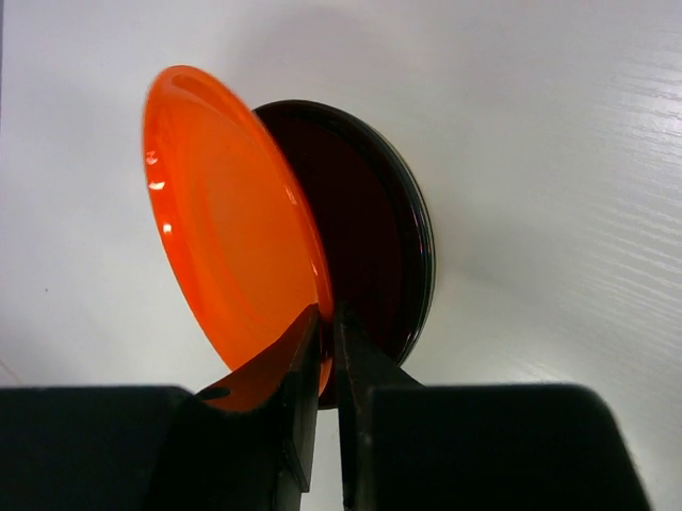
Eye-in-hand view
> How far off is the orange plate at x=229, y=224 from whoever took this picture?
19.6 centimeters
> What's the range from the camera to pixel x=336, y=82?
21.8 centimeters
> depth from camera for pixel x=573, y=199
17.0 centimeters
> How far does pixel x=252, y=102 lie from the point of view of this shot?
24.8 centimeters
